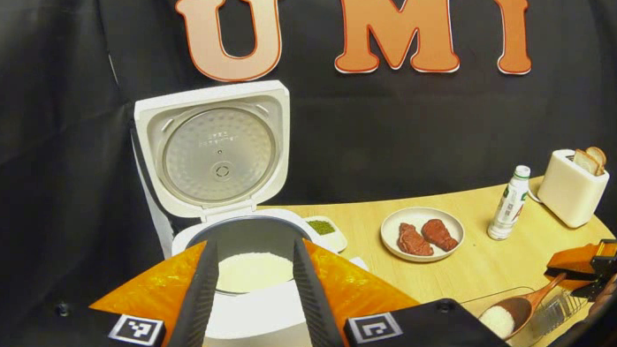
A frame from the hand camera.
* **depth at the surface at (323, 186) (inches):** 33.9
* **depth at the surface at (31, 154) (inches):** 16.4
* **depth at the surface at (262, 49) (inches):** 26.7
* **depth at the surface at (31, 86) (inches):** 15.4
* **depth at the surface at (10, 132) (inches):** 13.6
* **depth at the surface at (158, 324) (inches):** 2.6
